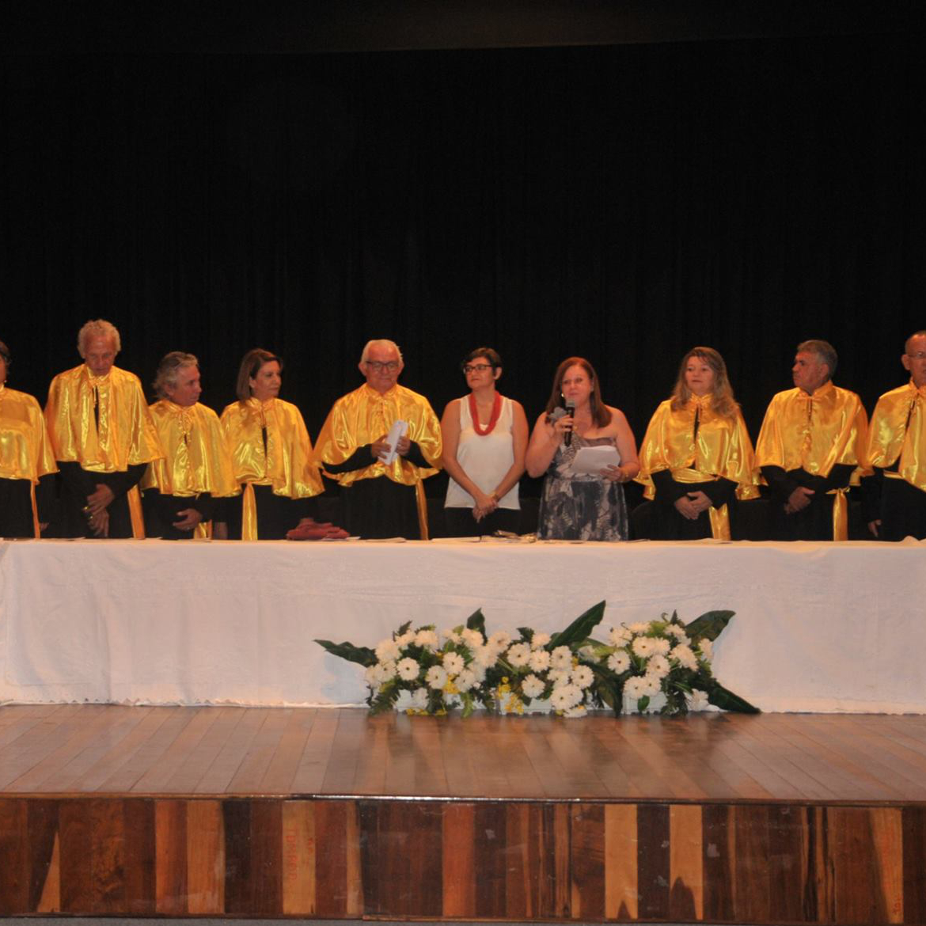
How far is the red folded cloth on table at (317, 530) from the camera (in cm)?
538.7
